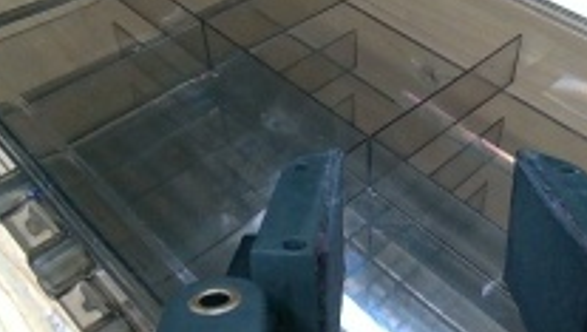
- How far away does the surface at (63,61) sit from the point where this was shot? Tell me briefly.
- Measured from the camera, the surface at (63,61) is 24.2 centimeters away.
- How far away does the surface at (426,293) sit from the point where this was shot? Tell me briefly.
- Measured from the camera, the surface at (426,293) is 20.8 centimeters away.
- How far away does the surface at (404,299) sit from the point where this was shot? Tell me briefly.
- Measured from the camera, the surface at (404,299) is 20.8 centimeters away.
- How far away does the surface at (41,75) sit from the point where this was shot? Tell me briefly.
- Measured from the camera, the surface at (41,75) is 23.9 centimeters away.
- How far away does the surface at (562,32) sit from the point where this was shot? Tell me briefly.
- Measured from the camera, the surface at (562,32) is 16.6 centimeters away.
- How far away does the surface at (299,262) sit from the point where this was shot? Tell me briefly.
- Measured from the camera, the surface at (299,262) is 7.3 centimeters away.
